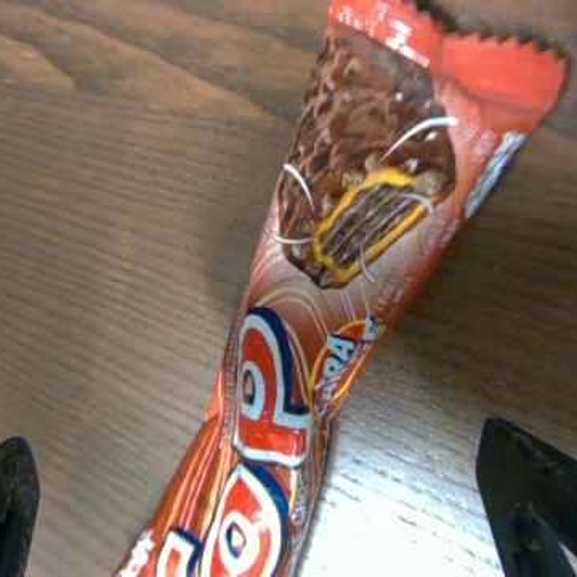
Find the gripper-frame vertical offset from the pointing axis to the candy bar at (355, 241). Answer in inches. Up by 1.4 inches.
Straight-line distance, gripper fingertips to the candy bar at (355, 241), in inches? 2.0 inches.
